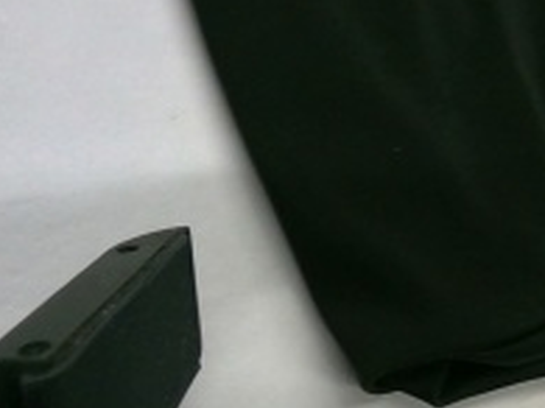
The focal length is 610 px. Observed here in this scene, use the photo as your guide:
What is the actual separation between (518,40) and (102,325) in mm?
142

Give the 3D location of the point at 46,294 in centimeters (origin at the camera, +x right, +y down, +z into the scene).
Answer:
(-4.0, 1.7, 12.0)

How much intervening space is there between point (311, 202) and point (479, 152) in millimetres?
45

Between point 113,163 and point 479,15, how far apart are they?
4.08 inches

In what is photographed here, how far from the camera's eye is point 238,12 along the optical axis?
5.71 inches

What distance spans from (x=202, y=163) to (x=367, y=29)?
5.2 cm

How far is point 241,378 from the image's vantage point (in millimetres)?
127

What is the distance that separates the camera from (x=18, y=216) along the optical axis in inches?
4.83

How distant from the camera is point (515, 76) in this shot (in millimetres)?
156

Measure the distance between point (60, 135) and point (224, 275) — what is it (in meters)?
0.043

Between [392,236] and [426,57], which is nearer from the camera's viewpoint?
[392,236]

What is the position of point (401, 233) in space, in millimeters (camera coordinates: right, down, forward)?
(28, 6, 131)

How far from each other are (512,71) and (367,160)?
0.178ft

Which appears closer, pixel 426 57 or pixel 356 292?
pixel 356 292

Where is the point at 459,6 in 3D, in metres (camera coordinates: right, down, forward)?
(0.051, -0.054, 0.161)

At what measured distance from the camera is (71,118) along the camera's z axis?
5.22 inches

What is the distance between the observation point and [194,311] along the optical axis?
10.1 centimetres

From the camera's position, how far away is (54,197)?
126 millimetres

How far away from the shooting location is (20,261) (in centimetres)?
12.0

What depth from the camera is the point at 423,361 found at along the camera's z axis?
118mm
